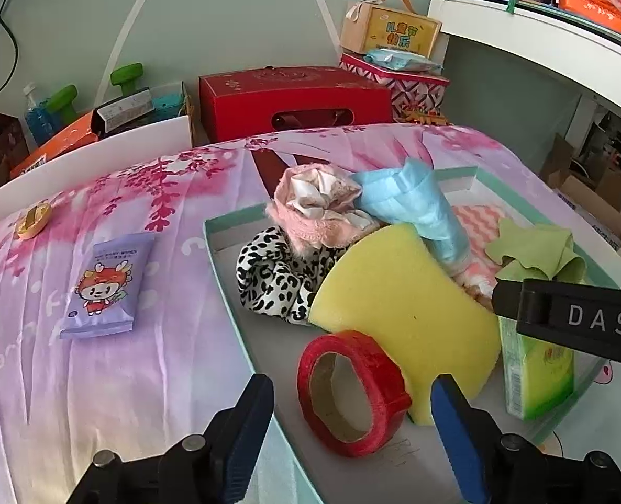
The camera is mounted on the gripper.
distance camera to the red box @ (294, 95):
502 mm
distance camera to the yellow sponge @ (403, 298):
153 mm
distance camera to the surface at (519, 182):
377 mm
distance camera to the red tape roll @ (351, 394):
162 mm
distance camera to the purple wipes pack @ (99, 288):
196 mm
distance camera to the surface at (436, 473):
126 mm
